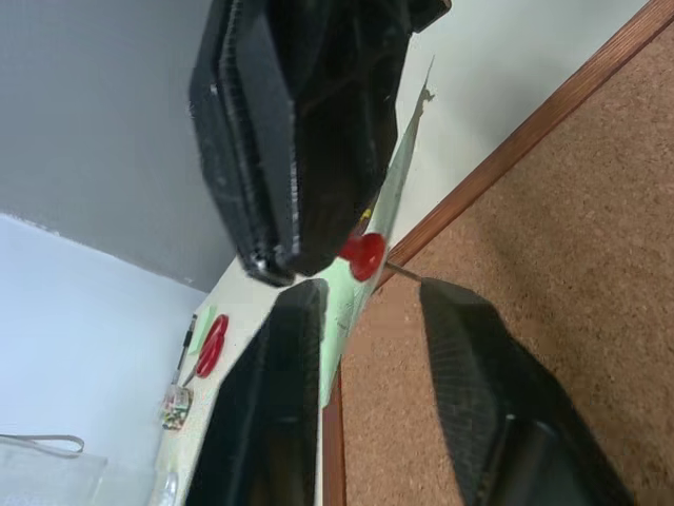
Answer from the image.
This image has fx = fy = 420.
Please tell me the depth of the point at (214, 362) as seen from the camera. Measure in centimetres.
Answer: around 62.2 centimetres
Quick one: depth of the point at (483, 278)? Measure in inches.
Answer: around 7.2 inches
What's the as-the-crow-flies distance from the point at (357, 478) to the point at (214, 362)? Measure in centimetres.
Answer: around 46.7 centimetres
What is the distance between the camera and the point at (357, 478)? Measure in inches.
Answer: around 7.9 inches
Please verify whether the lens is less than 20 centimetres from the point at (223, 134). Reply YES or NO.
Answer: YES
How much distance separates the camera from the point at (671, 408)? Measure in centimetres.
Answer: around 10.8 centimetres
